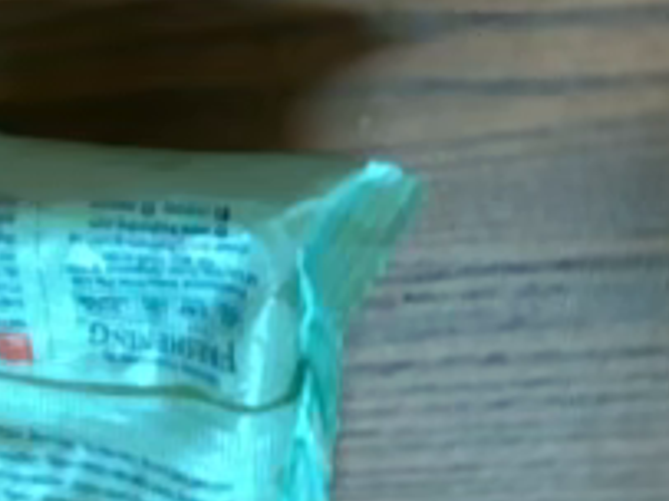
**Question:** Can you see whether pixel [199, 426] or pixel [469, 410] is farther from the camera?
**Answer:** Pixel [469, 410]

**Question:** From where the camera is, is pixel [469, 54] the more distant one compared to pixel [446, 403]? Yes or no?
**Answer:** No

**Question:** Pixel [47, 314] is how far from the camera?
**Answer:** 13 cm

**Question:** depth of pixel [67, 192]
**Answer:** 13 cm

